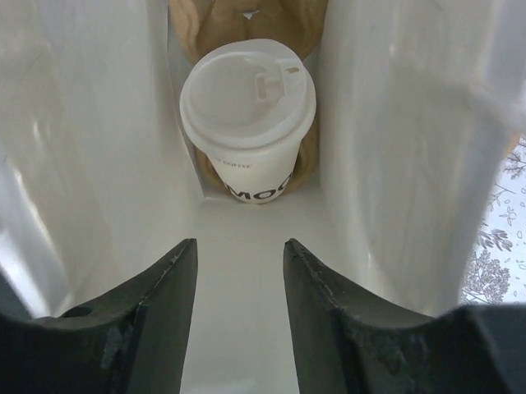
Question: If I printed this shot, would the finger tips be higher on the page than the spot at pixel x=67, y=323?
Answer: Yes.

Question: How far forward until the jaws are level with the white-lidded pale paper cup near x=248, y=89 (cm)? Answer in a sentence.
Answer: Along the gripper's pointing direction, the white-lidded pale paper cup near x=248, y=89 lies ahead of the fingertips by 11.6 centimeters.

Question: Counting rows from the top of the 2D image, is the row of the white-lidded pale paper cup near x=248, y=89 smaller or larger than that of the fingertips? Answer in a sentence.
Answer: The row number is smaller for the white-lidded pale paper cup near x=248, y=89.

